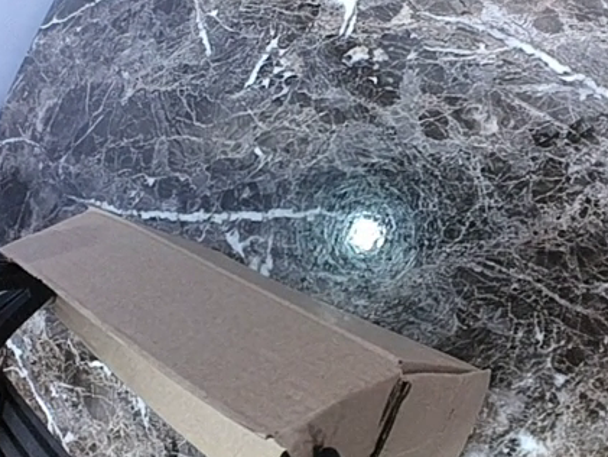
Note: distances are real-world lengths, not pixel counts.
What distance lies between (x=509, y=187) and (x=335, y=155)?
0.314 ft

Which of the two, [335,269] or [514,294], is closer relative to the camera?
[514,294]

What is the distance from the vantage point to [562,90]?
21.1 cm

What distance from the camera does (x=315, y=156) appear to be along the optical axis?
274 mm

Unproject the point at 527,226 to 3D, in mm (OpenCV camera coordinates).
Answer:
(100, -1, 207)

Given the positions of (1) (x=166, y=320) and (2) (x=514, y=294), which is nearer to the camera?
(1) (x=166, y=320)

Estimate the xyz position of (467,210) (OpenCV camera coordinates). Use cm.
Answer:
(7.6, -0.8, 22.3)

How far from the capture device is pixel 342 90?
27.6 centimetres

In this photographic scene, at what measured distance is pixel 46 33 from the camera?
525 millimetres

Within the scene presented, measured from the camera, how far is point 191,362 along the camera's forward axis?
0.380 feet

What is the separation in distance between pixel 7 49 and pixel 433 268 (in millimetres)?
606

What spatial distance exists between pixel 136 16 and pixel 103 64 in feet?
0.179

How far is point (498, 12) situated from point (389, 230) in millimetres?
134

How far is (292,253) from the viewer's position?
0.266 metres

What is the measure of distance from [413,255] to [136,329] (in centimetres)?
14.2

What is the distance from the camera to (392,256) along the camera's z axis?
23.7 cm

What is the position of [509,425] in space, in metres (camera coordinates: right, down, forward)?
(0.088, 0.085, 0.190)

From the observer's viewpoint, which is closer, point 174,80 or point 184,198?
point 184,198

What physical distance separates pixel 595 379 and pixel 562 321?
0.096 feet

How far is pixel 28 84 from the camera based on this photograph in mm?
512

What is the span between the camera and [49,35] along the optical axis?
0.519 metres

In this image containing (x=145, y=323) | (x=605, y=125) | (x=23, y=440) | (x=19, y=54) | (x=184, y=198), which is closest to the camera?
(x=145, y=323)

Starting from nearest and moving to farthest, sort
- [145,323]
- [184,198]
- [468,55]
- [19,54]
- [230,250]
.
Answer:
[145,323], [468,55], [230,250], [184,198], [19,54]
